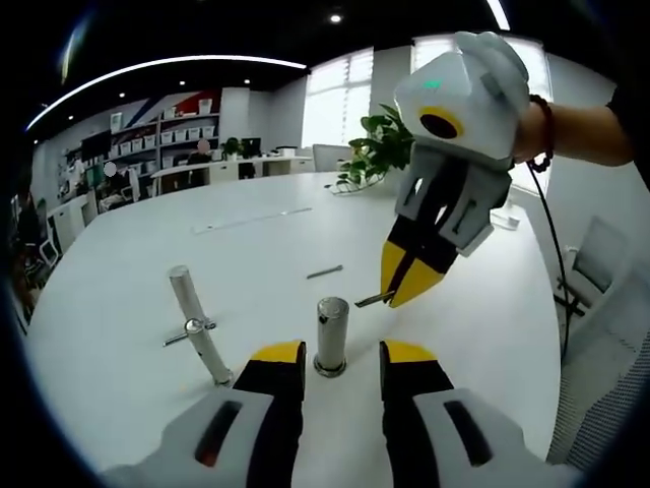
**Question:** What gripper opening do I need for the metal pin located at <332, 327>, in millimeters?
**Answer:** 18

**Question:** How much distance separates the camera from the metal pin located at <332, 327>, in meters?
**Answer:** 0.124

